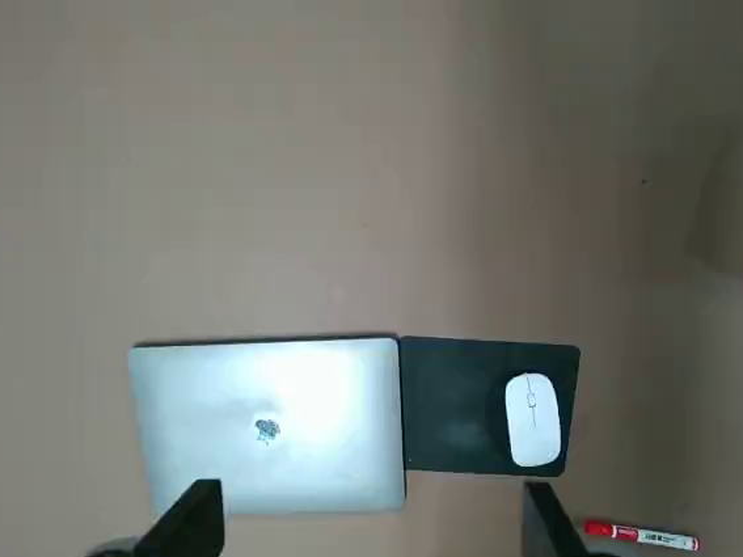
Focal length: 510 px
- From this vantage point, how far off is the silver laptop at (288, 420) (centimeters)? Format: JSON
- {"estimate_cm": 58.3}
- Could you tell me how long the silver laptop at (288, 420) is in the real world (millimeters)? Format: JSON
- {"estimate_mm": 303}
